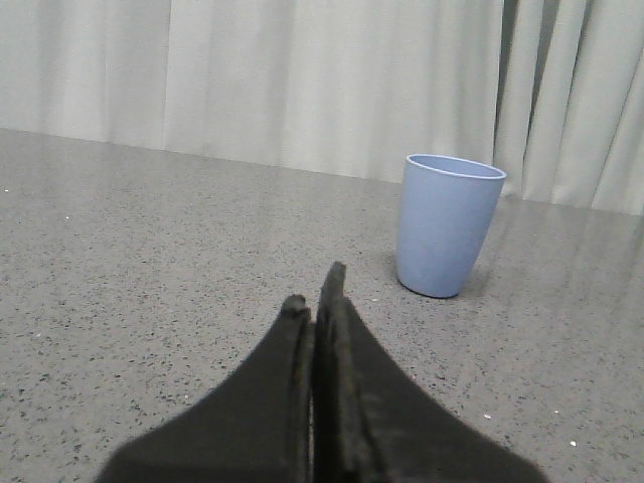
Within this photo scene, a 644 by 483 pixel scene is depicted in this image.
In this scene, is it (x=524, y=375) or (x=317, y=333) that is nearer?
(x=317, y=333)

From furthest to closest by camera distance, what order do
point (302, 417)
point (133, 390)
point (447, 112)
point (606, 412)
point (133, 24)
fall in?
1. point (447, 112)
2. point (133, 24)
3. point (606, 412)
4. point (133, 390)
5. point (302, 417)

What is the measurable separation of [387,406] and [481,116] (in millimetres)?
747

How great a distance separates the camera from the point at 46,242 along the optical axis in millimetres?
402

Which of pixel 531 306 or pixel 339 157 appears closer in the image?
pixel 531 306

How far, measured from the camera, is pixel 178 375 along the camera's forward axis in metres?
0.264

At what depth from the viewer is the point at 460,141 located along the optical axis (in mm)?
784

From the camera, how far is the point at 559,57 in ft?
2.444

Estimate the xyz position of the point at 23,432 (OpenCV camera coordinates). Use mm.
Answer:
(-129, 92, 213)

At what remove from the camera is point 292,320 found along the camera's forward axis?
0.108 meters

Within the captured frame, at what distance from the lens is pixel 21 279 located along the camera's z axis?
338 millimetres

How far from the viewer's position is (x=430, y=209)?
1.230 feet

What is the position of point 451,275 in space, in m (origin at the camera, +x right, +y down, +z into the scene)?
(0.102, 0.045, 0.393)

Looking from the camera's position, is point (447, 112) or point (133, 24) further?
point (447, 112)

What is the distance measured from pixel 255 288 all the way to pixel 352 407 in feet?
1.003

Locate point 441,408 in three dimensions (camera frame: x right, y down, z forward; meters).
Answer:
(0.018, 0.029, 0.075)

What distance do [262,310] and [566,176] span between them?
65.4 centimetres

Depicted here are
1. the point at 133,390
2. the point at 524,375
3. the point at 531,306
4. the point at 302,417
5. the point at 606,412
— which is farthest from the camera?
the point at 531,306

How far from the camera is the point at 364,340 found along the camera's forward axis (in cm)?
9.6

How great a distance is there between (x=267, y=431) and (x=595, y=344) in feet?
1.224

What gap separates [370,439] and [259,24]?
72.9 centimetres

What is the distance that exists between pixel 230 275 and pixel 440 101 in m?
0.503

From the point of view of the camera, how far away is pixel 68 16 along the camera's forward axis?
0.703 metres
